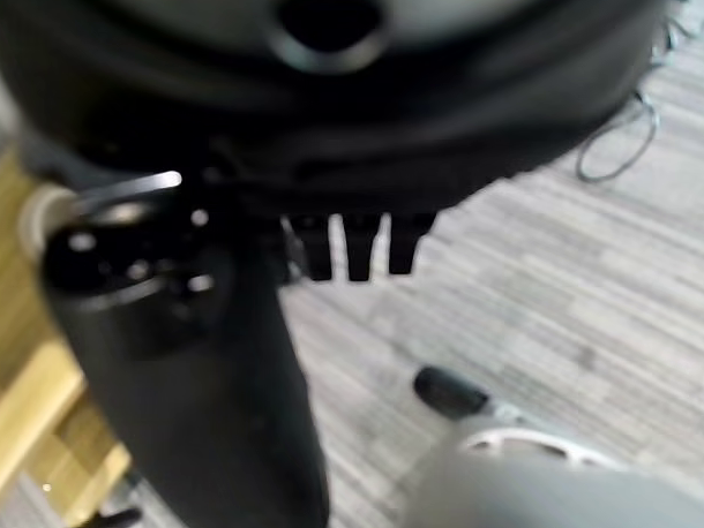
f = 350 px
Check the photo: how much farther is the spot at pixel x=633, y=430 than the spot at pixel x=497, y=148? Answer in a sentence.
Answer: The spot at pixel x=633, y=430 is farther from the camera than the spot at pixel x=497, y=148 by 42.6 centimetres.
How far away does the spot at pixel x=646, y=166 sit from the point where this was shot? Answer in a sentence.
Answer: From where the picture was taken, the spot at pixel x=646, y=166 is about 61.1 centimetres away.
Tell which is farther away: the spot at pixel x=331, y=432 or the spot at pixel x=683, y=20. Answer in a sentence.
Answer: Of the spot at pixel x=331, y=432 and the spot at pixel x=683, y=20, the one farther from the camera is the spot at pixel x=683, y=20.
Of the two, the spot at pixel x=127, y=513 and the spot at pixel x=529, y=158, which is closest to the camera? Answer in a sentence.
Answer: Between the spot at pixel x=529, y=158 and the spot at pixel x=127, y=513, the nearer to the camera turns out to be the spot at pixel x=529, y=158.
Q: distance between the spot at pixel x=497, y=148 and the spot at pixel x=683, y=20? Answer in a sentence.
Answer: In the real scene, the spot at pixel x=497, y=148 and the spot at pixel x=683, y=20 are separated by 100.2 centimetres, point to point.
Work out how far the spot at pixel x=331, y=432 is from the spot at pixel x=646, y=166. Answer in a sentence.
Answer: The 3D distance between the spot at pixel x=331, y=432 and the spot at pixel x=646, y=166 comes to 71.5 centimetres.
